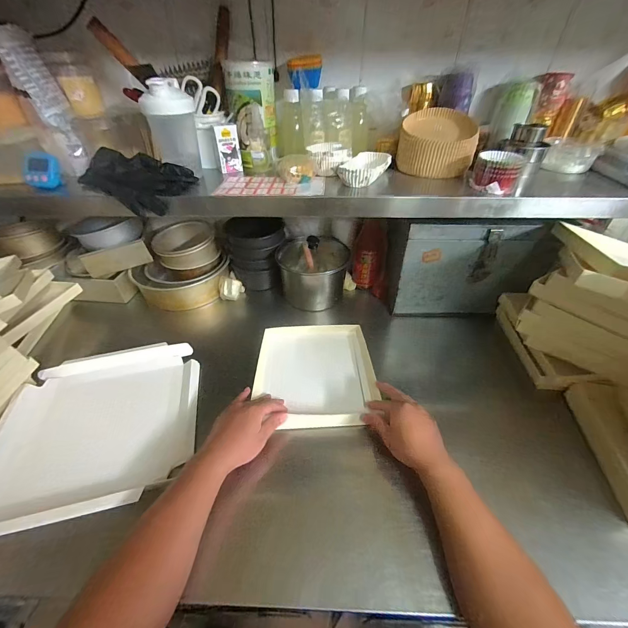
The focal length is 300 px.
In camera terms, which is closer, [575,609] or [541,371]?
[575,609]

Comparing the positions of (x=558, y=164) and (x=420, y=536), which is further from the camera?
(x=558, y=164)

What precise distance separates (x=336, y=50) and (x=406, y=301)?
0.569 m

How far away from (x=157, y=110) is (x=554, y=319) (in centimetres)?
80.3

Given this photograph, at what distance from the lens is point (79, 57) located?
0.628 meters

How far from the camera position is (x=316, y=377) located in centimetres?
63.6

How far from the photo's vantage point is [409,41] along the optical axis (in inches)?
24.46

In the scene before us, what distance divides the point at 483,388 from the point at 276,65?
33.46 inches

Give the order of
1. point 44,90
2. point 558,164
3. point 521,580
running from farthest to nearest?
1. point 558,164
2. point 44,90
3. point 521,580

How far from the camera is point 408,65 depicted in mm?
644

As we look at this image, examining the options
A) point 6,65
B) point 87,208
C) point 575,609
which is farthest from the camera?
point 87,208

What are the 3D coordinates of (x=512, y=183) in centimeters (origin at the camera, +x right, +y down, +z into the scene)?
(35.7, -23.4, 54.2)

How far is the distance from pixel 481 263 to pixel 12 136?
0.963 m

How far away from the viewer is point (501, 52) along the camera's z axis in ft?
2.110

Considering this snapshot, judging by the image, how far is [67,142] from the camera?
59.7cm

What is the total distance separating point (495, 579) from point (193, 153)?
82.5cm

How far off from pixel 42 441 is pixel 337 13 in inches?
38.31

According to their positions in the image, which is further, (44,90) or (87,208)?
(87,208)

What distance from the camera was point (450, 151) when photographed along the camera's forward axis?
58.7 centimetres

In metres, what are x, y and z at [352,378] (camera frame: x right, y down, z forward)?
(0.080, 0.134, 0.623)

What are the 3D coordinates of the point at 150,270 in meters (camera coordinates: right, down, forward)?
(-0.451, -0.120, 0.830)

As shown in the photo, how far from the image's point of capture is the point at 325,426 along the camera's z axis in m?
0.549

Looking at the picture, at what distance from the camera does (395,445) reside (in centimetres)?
46.5
